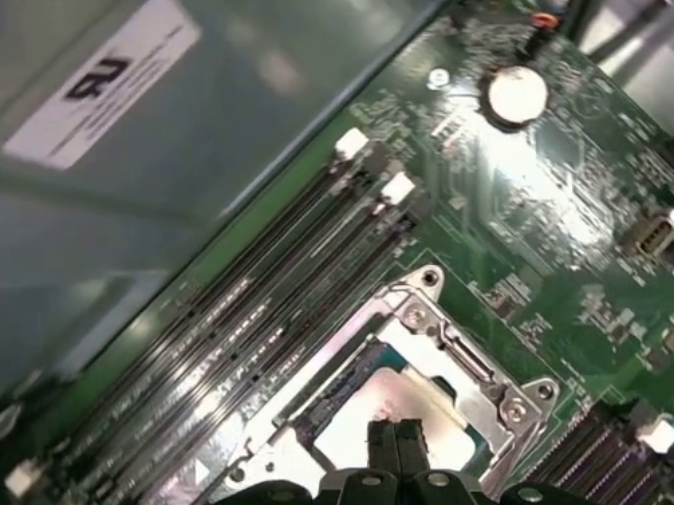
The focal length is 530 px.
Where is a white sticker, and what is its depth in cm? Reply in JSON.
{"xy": [160, 32], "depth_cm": 7.5}
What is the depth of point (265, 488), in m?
0.104
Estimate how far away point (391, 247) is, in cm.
18.2
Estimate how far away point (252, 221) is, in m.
0.183
